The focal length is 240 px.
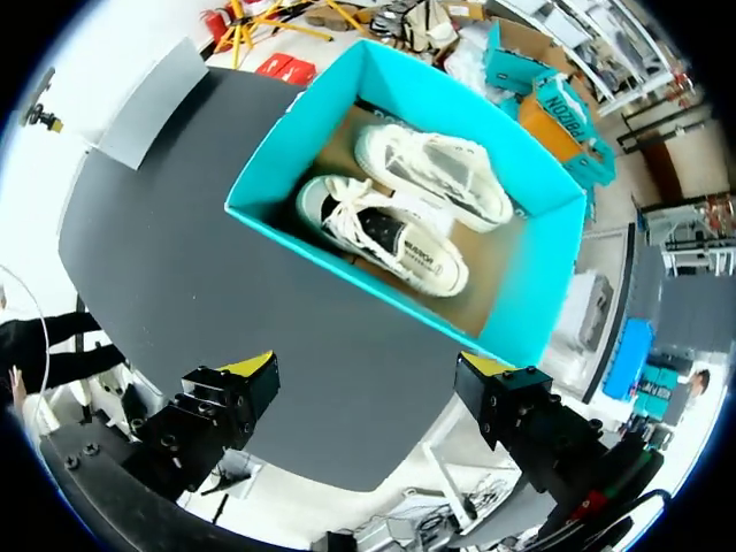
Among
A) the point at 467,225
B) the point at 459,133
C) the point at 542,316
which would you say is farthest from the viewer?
the point at 467,225

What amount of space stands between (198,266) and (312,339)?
230mm

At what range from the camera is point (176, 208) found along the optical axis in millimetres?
326

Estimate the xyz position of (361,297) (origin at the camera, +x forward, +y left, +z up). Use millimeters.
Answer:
(366, 12, -36)

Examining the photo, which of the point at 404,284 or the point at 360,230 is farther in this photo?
the point at 404,284

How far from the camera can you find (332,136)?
35.0 centimetres

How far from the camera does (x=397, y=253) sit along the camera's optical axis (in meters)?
0.270

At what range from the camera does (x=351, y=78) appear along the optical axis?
0.268 metres

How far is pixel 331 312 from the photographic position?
0.361m

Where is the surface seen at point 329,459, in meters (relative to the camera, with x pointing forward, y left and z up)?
(0.360, 0.077, -0.357)

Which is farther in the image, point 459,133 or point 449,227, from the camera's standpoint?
point 449,227

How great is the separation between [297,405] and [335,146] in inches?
17.01

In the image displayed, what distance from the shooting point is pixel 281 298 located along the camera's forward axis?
0.352m

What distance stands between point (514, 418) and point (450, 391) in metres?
0.377

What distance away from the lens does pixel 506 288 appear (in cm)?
37.0

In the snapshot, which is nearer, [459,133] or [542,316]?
[542,316]

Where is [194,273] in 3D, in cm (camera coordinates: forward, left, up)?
(33.3, 29.5, 0.0)

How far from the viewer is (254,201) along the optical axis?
0.246 metres

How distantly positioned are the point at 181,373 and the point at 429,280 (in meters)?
0.473

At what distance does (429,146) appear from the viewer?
29.8cm

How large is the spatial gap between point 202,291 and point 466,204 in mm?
435

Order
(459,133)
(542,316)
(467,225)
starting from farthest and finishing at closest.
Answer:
(467,225)
(459,133)
(542,316)

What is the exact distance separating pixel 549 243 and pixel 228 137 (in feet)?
1.917
